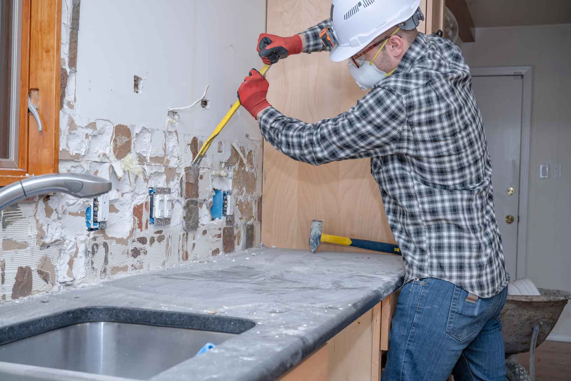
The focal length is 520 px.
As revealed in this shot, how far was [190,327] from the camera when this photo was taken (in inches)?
43.8

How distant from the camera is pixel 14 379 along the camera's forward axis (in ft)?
2.68

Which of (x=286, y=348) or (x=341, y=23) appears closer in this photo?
(x=286, y=348)

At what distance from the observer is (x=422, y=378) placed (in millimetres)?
1445

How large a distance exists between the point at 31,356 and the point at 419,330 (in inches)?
38.4

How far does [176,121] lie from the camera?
5.77 ft

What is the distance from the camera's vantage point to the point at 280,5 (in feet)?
7.92

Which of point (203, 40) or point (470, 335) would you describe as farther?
point (203, 40)

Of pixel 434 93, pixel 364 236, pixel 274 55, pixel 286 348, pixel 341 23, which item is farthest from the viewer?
pixel 364 236

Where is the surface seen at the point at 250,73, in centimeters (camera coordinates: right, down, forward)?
(-12, -39, 174)

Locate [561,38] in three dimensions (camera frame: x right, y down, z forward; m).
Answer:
(2.24, -1.23, 4.21)

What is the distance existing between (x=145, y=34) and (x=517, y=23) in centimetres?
361

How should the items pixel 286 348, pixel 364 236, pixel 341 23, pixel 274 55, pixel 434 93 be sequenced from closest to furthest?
pixel 286 348 → pixel 434 93 → pixel 341 23 → pixel 274 55 → pixel 364 236

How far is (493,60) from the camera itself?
4379 mm

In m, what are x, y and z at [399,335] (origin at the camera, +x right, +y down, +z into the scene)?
(0.33, 0.42, 1.49)

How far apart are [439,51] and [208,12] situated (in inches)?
35.1

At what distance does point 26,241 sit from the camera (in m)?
1.23

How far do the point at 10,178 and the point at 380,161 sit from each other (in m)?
0.98

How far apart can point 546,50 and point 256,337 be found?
4.24 metres

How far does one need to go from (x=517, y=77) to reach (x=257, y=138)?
292 centimetres

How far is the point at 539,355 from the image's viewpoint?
3.82m

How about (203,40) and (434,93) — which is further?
(203,40)

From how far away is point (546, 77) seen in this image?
13.9 ft
